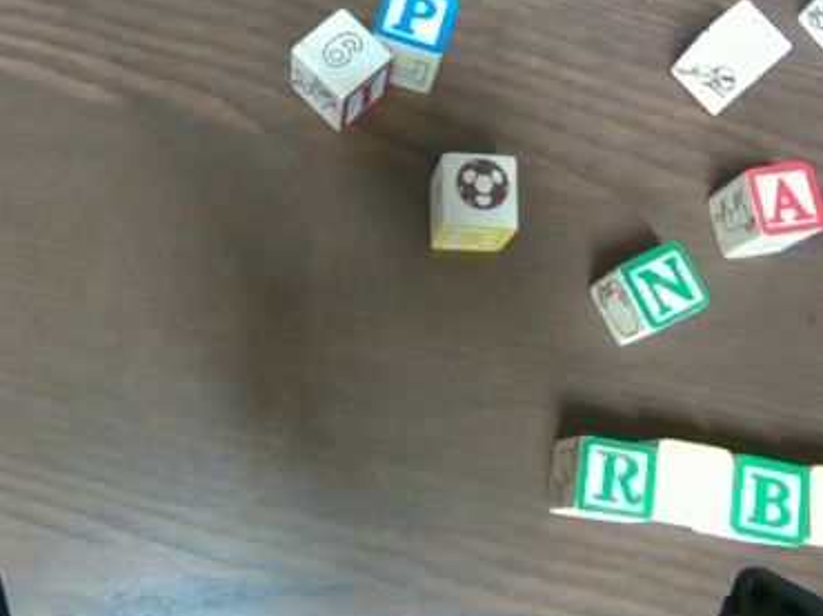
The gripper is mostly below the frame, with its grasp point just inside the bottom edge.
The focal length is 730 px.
Which one's closer to the fingers, the red-lettered cube near (766,210) or the pale yellow-faced cube near (474,179)? Go with the pale yellow-faced cube.
Operator question: is the blue-lettered cube near (421,7) to the gripper's left in this view? Answer yes or no. No
What is the depth value of the blue-lettered cube near (421,7)? Report lengths in mm. The camera is 296 millimetres from the blue-lettered cube near (421,7).
